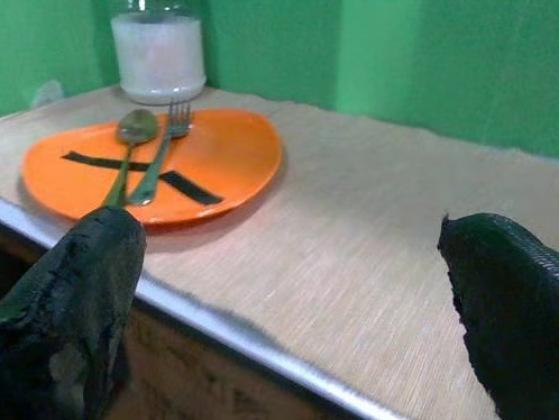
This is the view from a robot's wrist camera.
Could you tell me how far apart the spot at pixel x=56, y=165 and the spot at pixel x=470, y=341 really are? Answer in centimeters. Format: JSON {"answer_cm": 40.1}
Relative to the camera, is the spot at pixel x=350, y=5 nearer than the spot at pixel x=470, y=341? Format: JSON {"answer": false}
How far from the camera would you say the spot at pixel x=139, y=156 is? Answer in centimeters. Format: JSON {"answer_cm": 43.0}
hey which is further back, the spot at pixel x=119, y=54 or the spot at pixel x=56, y=165
Format: JSON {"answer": "spot at pixel x=119, y=54"}
how far apart the spot at pixel x=474, y=224 and the spot at pixel x=493, y=136
Answer in centimeters. Format: JSON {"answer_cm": 42.4}
Which lies at the greater depth: the spot at pixel x=474, y=224 or the spot at pixel x=493, y=136? Format: JSON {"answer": "spot at pixel x=493, y=136"}
